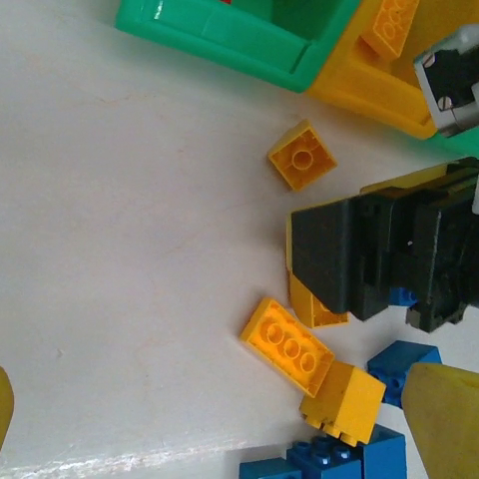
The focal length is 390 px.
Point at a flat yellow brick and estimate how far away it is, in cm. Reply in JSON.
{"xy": [285, 341], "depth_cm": 24.2}
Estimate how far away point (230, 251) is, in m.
0.24
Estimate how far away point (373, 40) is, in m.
0.29
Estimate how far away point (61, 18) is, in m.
0.21
